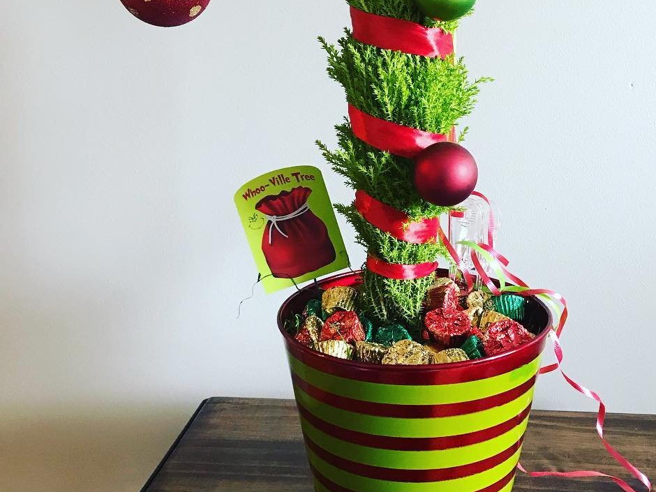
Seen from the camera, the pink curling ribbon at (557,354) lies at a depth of 742 mm.
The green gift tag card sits 738 mm from the camera.
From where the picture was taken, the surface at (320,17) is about 912 mm away.
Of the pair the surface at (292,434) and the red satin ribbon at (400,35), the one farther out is the surface at (292,434).
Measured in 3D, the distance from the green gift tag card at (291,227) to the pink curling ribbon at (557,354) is 202 mm.
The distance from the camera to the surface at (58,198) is 959 mm.
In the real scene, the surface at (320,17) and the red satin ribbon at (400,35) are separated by 263 mm, point to point.
